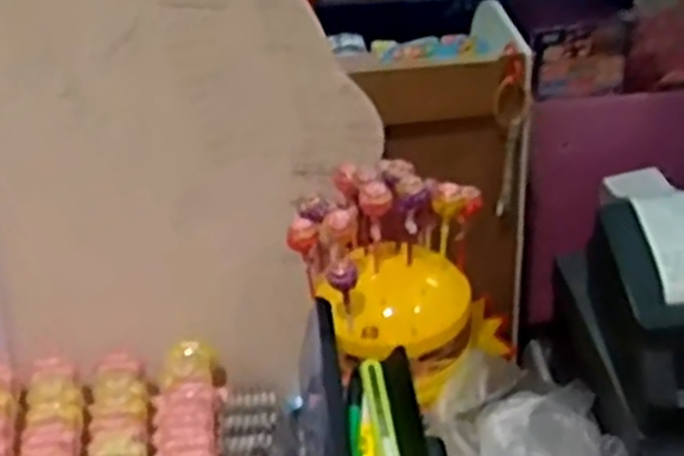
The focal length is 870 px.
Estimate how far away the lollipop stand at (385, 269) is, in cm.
72.1
